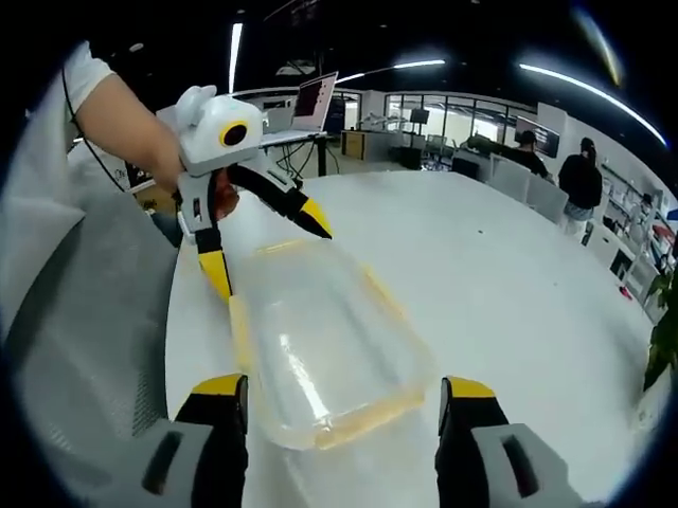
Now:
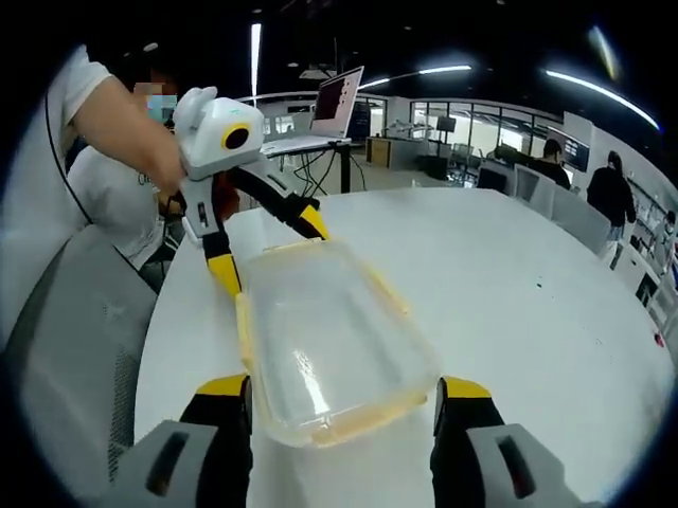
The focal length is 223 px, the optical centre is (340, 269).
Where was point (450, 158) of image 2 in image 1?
[424, 148]
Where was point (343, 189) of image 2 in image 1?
[320, 178]
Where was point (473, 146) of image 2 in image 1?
[446, 137]
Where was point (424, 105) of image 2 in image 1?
[398, 98]
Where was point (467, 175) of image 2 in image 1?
[441, 164]
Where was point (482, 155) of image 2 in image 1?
[455, 145]
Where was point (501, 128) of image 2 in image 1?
[475, 119]
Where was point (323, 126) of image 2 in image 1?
[302, 122]
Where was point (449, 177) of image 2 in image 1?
[423, 167]
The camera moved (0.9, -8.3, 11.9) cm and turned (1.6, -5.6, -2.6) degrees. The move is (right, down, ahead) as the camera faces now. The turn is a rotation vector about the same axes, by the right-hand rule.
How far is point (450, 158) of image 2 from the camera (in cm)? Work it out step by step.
In image 1: (424, 148)
Lens distortion: too large to triangulate
Depth by eye ≈ 441.2 cm
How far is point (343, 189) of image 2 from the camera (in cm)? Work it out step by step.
In image 1: (320, 178)
Lens distortion: too large to triangulate
Depth by eye ≈ 83.3 cm
